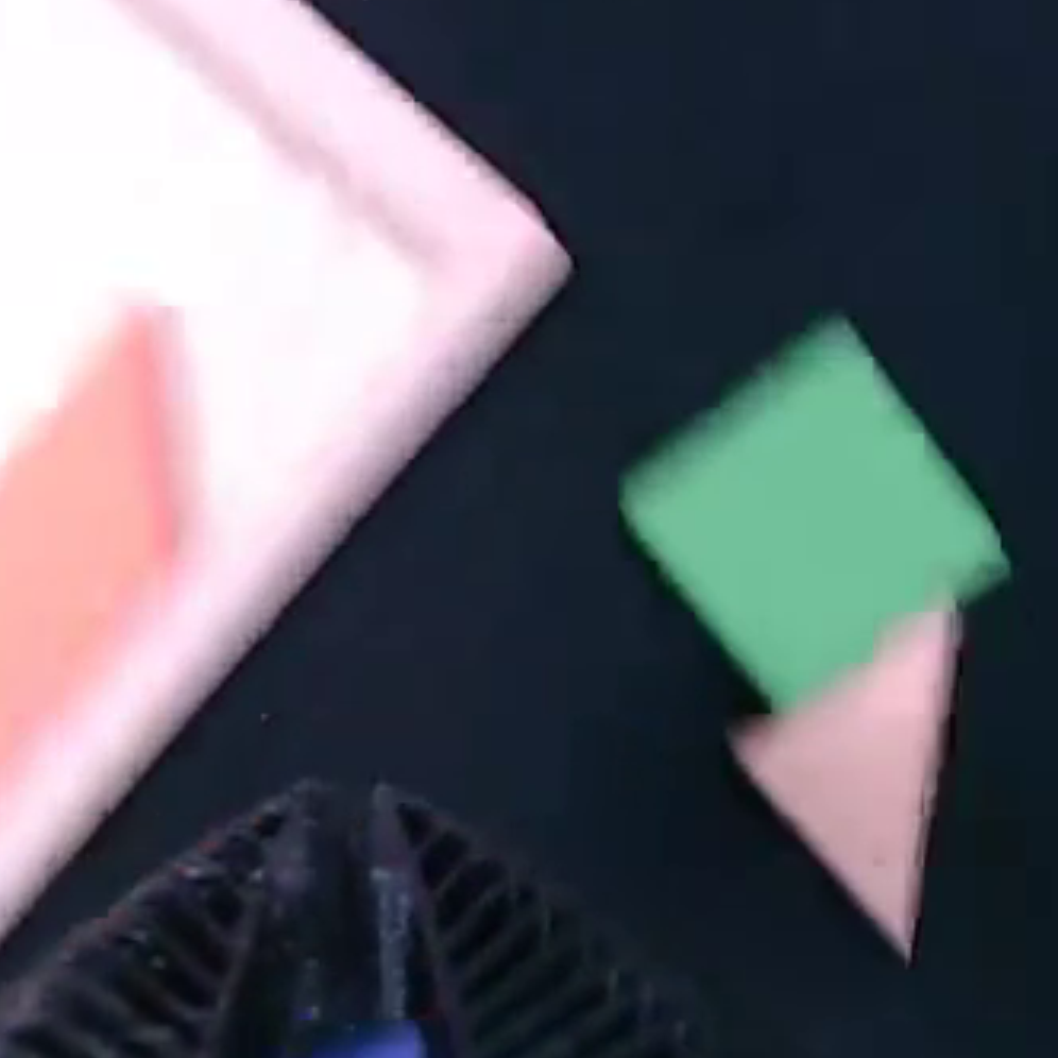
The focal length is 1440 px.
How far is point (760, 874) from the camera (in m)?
0.198
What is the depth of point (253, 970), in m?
0.107
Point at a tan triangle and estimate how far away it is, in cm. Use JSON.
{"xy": [865, 775], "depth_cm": 18.7}
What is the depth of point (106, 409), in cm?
17.7
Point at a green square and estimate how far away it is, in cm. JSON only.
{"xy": [814, 511], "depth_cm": 18.0}
